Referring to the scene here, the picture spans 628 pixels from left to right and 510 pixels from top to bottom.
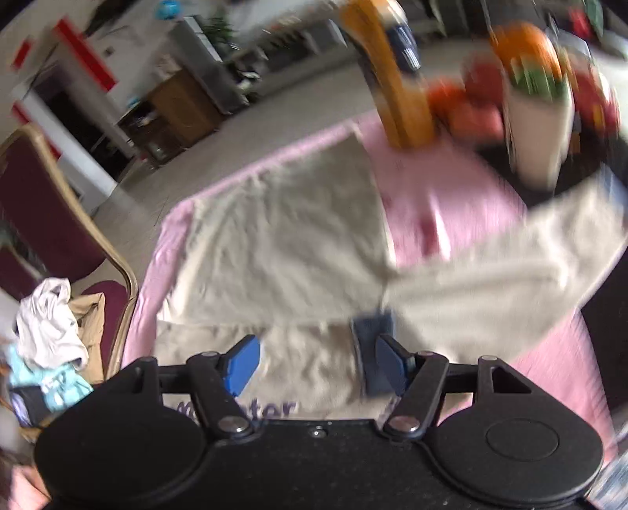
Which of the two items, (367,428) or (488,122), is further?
(488,122)

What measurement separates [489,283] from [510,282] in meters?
0.025

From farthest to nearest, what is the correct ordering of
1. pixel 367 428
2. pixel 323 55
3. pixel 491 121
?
pixel 323 55 > pixel 491 121 > pixel 367 428

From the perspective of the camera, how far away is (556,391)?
19.6 centimetres

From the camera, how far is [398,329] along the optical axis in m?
0.297

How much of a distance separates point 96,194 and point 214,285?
372.2 centimetres

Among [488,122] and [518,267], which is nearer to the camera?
[518,267]

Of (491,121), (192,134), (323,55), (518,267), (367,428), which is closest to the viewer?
(367,428)

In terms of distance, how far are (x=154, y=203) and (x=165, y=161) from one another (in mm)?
713

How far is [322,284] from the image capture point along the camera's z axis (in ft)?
1.226

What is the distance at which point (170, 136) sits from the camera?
217.8cm

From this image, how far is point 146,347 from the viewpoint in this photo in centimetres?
46.6

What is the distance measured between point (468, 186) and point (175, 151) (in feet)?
8.796

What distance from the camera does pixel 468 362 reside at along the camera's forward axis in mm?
250

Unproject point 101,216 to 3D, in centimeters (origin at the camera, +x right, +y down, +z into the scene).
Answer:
(-260.3, -64.6, 273.7)

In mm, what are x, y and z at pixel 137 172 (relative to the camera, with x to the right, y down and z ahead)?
(-2159, -1155, 2836)

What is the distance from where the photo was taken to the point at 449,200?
36.7 cm

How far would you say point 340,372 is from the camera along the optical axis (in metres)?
0.301

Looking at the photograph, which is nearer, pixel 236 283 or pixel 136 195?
pixel 236 283

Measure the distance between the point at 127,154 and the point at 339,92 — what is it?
3153 millimetres

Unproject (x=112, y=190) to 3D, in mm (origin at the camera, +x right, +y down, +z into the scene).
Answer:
(-2656, -1027, 2969)

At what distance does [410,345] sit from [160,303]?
1.539 ft

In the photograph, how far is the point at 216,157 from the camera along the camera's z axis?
6.055 ft
